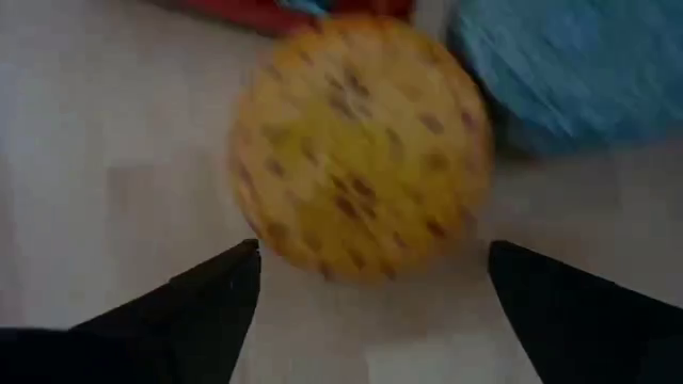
If you stood in front of the camera facing into its lens, which hand would be on the side of the blue-lidded tin at x=577, y=64: left or right?
left

After the wrist spins the camera 360 degrees about its viewing axis, where does the blue-lidded tin at x=577, y=64 appear, right or left?
right

